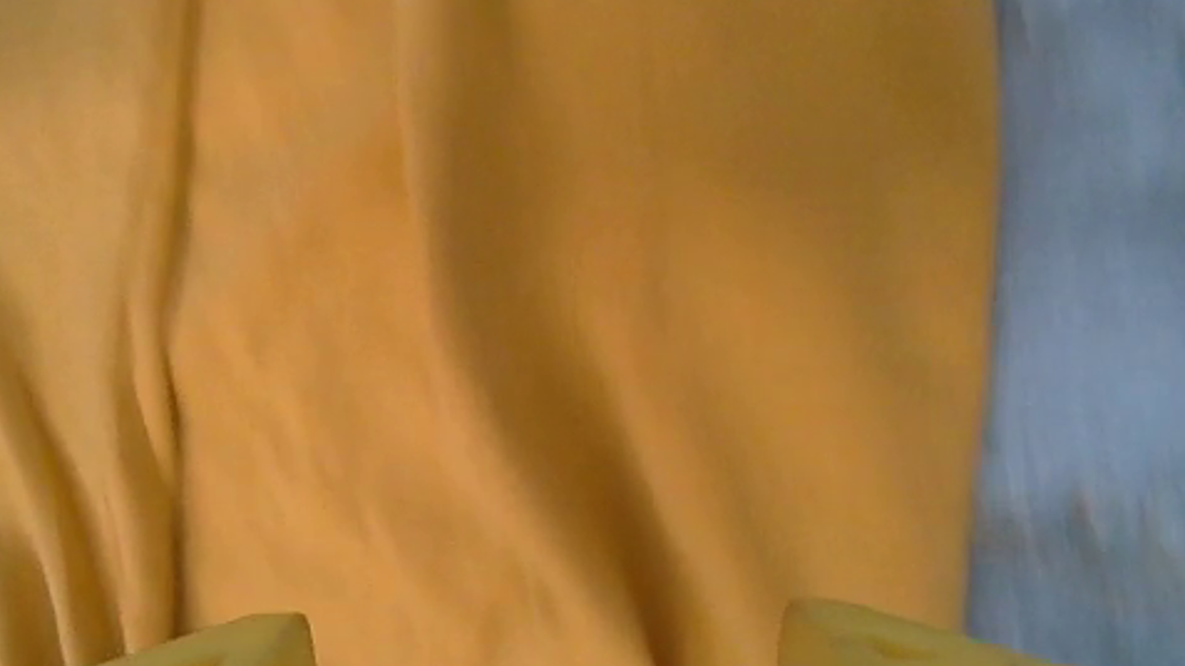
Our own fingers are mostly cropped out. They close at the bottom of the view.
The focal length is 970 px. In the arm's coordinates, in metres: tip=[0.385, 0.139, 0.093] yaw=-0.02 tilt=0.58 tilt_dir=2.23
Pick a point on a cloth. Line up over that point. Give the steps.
Cloth: pixel (393, 175)
Spot straight below the gripper: (715, 498)
Error right in the picture ≈ -0.060 m
Error up in the picture ≈ 0.058 m
Picture right, in the arm's axes = (cos(yaw), sin(yaw)) = (cos(-0.02), sin(-0.02)) = (1.000, -0.020)
Picture up, in the arm's axes = (-sin(yaw), cos(yaw)) = (0.020, 1.000)
Move = error right * picture right + error up * picture up = -0.060 * (1.000, -0.020) + 0.058 * (0.020, 1.000) = (-0.059, 0.059) m
Goal = tip + move = (0.385, 0.139) + (-0.059, 0.059) = (0.326, 0.198) m
Length of the move = sqrt((-0.059)^2 + 0.059^2) = 0.083 m
Lined up before moving (within 0.02 m)? 0.083 >= 0.02, so no
